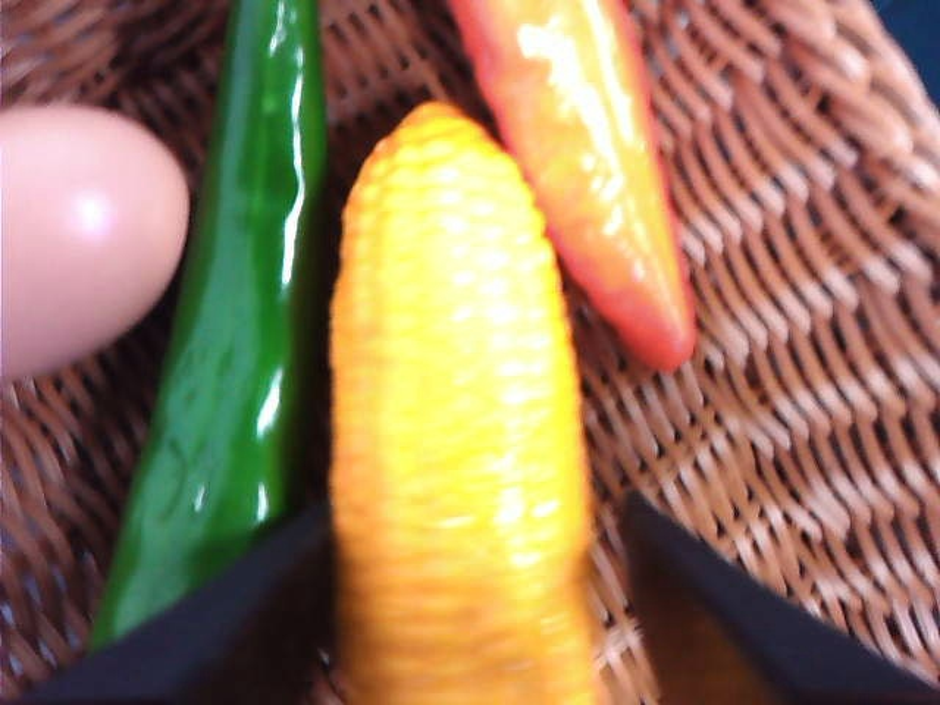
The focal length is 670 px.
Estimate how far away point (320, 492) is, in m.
0.136
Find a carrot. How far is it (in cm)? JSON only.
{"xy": [588, 162], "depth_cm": 12.2}
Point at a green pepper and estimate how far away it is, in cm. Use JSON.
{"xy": [235, 337], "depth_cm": 12.4}
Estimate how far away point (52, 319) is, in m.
0.122
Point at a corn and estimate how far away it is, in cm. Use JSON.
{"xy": [457, 441], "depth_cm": 10.3}
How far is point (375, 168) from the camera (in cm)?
11.8
